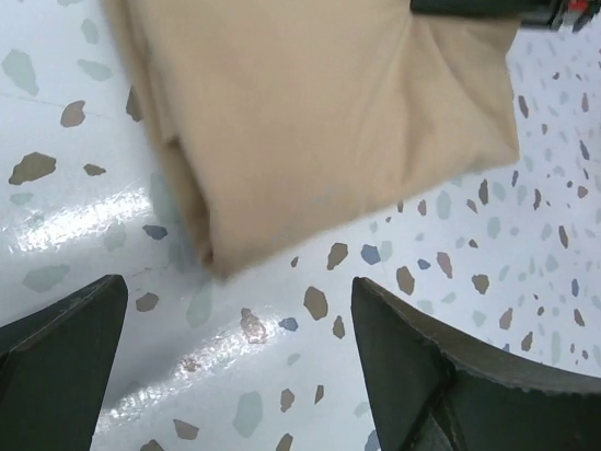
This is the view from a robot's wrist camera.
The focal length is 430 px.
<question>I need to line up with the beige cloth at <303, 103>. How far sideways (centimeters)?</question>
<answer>Right: 3.2 centimeters</answer>
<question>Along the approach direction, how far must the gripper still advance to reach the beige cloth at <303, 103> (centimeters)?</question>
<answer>Around 11.6 centimeters</answer>
